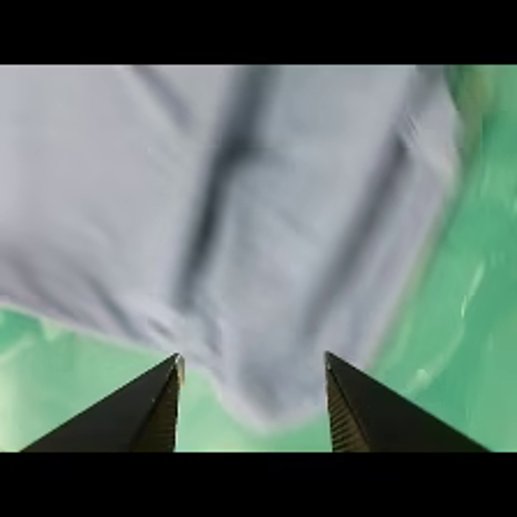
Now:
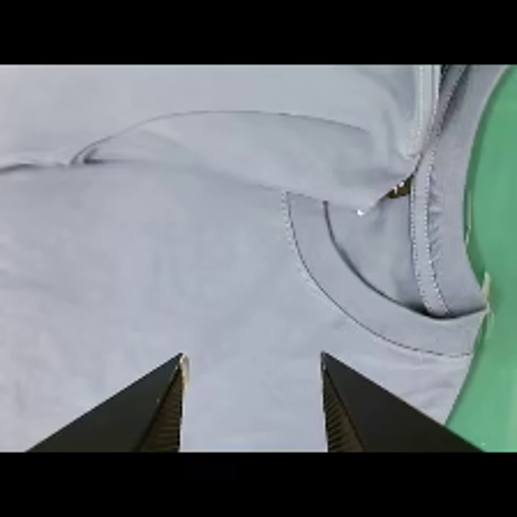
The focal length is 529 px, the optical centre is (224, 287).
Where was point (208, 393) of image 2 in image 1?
[254, 339]
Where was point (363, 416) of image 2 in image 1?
on the gripper
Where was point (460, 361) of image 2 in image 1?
out of view
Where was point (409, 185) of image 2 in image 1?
out of view
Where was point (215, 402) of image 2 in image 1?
[261, 349]
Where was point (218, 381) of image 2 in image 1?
[265, 328]
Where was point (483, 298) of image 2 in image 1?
out of view
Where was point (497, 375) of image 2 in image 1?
out of view
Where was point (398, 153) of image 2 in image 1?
out of view
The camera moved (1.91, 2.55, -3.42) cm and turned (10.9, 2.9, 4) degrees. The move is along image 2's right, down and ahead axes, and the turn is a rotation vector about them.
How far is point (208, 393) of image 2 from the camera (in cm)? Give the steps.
Match in image 1: (254, 339)
Lens distortion: small
Corrected for the turn = (254, 339) rotated by (-10.9, -2.9, -4) degrees = (235, 442)
Parallax in y = 442 − 393 = 49 px
Pixels from centre = 442 − 287 = 155 px
Depth = (focal length × move down − pixels from centre × move ahead) ÷ parallax = (529 × 2.55 − 155 × (-3.42)) ÷ 49 = (1348.95 − (-530.1)) ÷ 49 = 1879.05 ÷ 49 = 38.3 cm
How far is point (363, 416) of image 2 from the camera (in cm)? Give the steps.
Match in image 1: it moves with the camera, so can't triangulate
Depth by eye ≈ 12.1 cm
